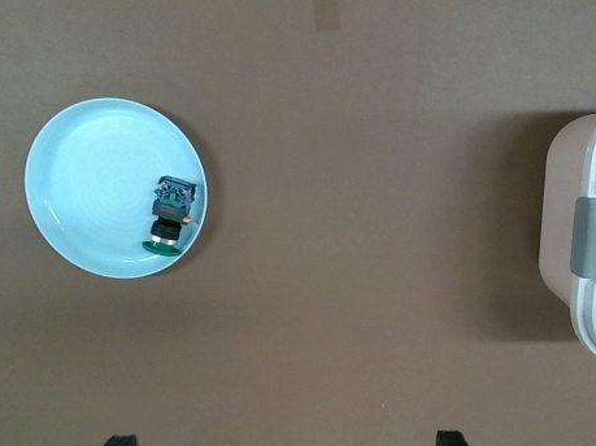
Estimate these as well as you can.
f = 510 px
**Planning a pinch grasp on the light blue plate: how wide is it?
A) 38.8 cm B) 18.6 cm**
B)

